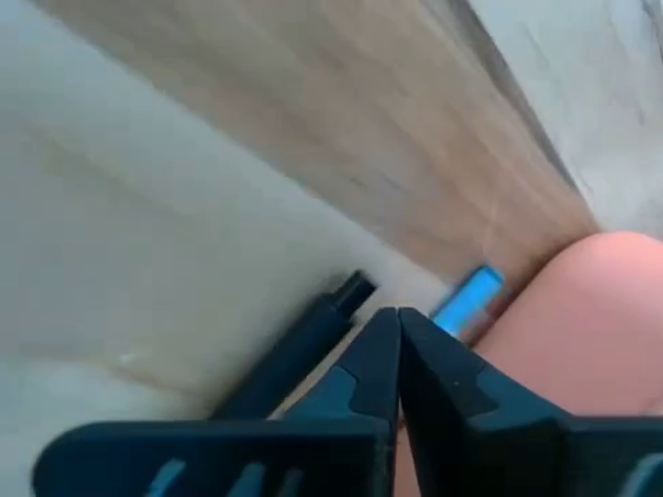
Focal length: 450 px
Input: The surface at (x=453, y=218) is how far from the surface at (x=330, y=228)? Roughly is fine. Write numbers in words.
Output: Three centimetres
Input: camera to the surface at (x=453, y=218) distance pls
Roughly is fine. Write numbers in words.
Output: Eleven centimetres
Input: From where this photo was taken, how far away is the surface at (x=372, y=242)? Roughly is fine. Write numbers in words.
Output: Ten centimetres
